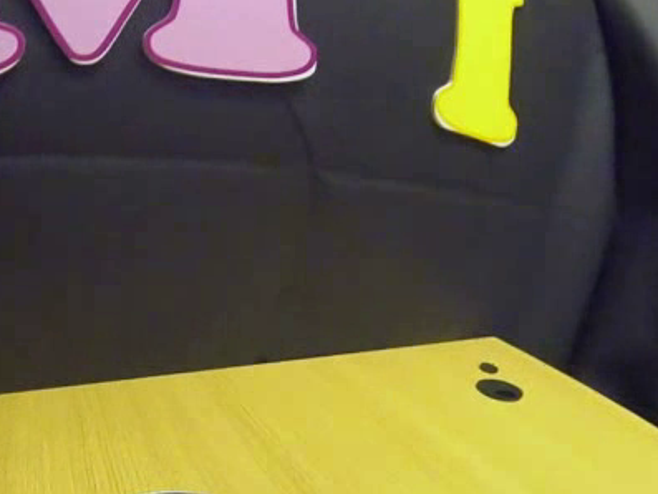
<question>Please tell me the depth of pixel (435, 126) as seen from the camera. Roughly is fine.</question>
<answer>545 millimeters</answer>
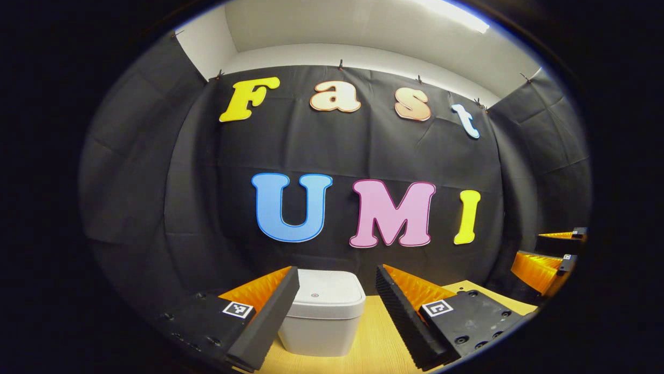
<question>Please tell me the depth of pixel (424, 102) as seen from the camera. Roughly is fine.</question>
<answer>710 millimeters</answer>
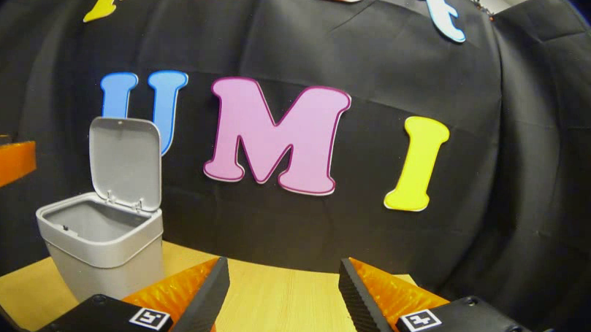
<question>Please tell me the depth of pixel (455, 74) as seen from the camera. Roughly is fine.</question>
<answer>533 millimeters</answer>
